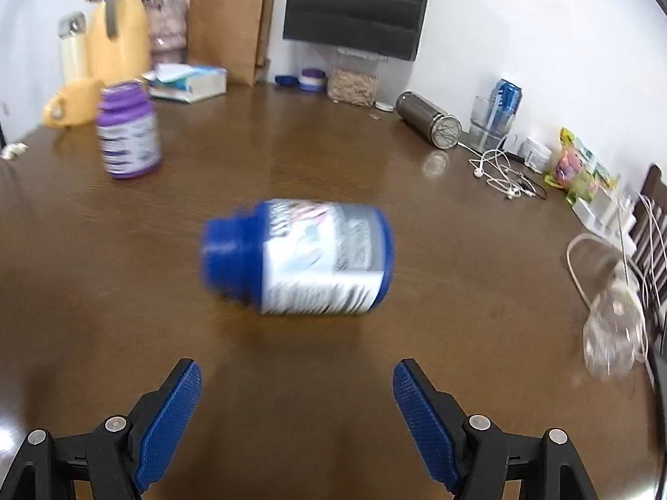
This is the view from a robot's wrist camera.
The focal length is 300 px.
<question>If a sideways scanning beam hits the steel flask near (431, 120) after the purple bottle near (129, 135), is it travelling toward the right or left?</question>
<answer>right</answer>
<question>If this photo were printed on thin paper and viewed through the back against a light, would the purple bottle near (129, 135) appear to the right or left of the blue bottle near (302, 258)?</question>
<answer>right</answer>
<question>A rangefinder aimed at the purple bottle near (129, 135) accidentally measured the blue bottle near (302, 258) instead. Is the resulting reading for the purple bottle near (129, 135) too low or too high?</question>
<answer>too low</answer>
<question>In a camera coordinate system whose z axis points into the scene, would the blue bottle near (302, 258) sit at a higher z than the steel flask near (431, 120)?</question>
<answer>no</answer>
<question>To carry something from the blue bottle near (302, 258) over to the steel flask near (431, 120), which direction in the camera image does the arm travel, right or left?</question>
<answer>right</answer>
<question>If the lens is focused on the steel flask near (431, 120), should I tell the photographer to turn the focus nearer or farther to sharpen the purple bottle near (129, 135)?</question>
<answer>nearer</answer>
